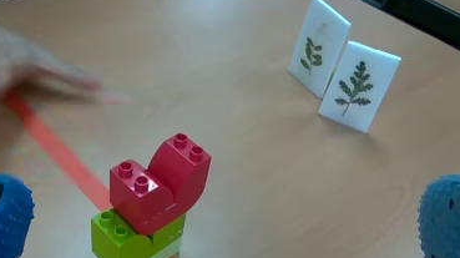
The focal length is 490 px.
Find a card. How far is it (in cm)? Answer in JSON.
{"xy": [364, 71], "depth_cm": 50.1}
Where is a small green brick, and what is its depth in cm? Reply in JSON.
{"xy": [121, 248], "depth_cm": 32.6}
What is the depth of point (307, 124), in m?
0.536
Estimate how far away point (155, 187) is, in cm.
30.7
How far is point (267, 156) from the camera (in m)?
0.487
